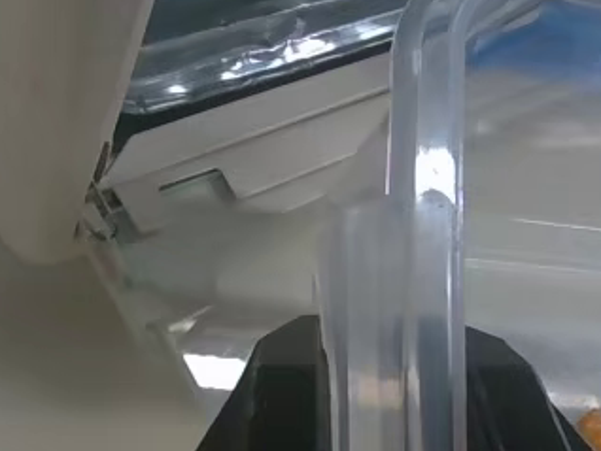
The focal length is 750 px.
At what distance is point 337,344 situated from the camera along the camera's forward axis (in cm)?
7.9

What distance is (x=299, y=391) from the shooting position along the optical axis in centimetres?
7.2

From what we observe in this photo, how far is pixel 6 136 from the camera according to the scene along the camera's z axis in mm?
135

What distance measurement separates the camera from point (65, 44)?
103 millimetres

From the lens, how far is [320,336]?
8.0 cm

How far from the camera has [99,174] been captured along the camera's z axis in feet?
0.519

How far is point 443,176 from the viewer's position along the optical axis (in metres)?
0.084

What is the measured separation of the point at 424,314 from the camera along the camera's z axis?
0.077m

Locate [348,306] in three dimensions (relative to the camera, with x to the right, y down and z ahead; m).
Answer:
(0.005, 0.009, 0.080)

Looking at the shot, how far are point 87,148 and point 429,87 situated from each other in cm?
6.6

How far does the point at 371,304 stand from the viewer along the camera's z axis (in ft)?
0.260

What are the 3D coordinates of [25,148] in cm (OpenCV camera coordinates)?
(-4.7, -1.3, 13.1)

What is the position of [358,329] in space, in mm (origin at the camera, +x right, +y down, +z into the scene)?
(6, 11, 78)
